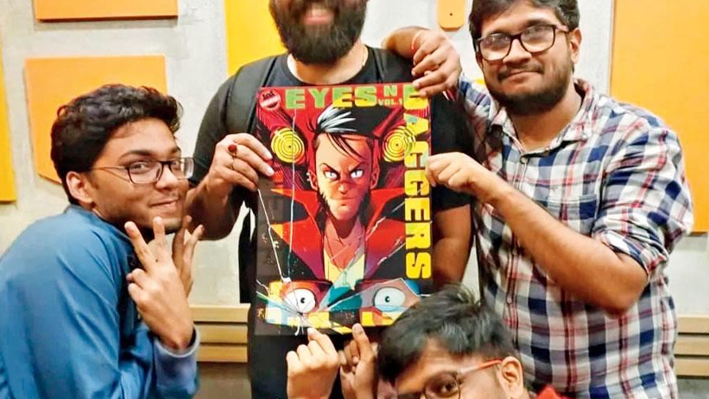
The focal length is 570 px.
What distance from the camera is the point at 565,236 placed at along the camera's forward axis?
1036 millimetres

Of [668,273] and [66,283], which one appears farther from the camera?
[668,273]

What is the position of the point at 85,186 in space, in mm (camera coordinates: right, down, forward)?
(-506, -24, 1082)

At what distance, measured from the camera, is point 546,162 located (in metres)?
1.15

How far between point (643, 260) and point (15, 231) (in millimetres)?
1906

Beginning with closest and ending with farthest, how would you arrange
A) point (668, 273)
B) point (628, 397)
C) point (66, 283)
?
point (66, 283) → point (628, 397) → point (668, 273)

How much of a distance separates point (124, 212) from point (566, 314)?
0.88m

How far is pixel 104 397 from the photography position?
0.97 m

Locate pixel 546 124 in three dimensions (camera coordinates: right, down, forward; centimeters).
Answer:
(39, -15, 116)

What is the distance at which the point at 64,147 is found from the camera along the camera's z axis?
107 cm

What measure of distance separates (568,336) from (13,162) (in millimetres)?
1771

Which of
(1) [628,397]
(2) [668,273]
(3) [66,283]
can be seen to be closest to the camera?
(3) [66,283]

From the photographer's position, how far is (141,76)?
69.5 inches

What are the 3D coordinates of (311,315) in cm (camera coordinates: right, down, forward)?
(-9, 24, 118)

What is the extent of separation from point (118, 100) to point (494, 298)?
86cm

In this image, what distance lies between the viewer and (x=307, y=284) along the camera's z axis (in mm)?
1177

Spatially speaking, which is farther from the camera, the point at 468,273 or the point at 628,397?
the point at 468,273

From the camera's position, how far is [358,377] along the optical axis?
1122 mm

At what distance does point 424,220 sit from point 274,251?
314 mm

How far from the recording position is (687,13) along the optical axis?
1578mm

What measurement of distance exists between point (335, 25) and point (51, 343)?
78cm

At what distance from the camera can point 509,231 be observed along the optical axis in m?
1.16
